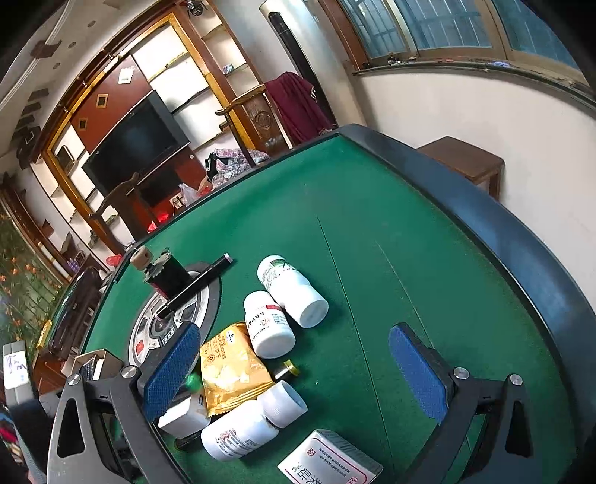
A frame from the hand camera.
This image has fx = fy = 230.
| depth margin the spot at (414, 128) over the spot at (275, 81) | 28.7 centimetres |
